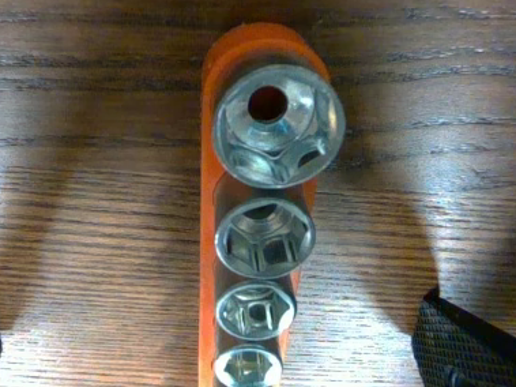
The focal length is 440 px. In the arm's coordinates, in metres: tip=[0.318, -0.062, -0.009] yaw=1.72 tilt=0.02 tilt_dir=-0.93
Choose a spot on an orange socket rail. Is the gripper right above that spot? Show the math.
Orange socket rail: at (255, 41)
Where the gripper would land: (205, 317)
Error right in the image ≈ 0.007 m
Error up in the image ≈ 0.061 m
Image right, in the arm's axes = (cos(yaw), sin(yaw)) = (cos(1.72), sin(1.72)) = (-0.149, 0.989)
Image up, in the arm's axes = (-sin(yaw), cos(yaw)) = (-0.989, -0.149)
Move = error right × image right + error up × image up = 0.007 × (-0.149, 0.989) + 0.061 × (-0.989, -0.149) = (-0.061, -0.002) m
Target = tip + move = (0.318, -0.062) + (-0.061, -0.002) = (0.257, -0.064) m
Length of the move = √((-0.061)² + (-0.002)²) = 0.061 m
Lined up (within 0.02 m)? 0.061 ≥ 0.02, so no
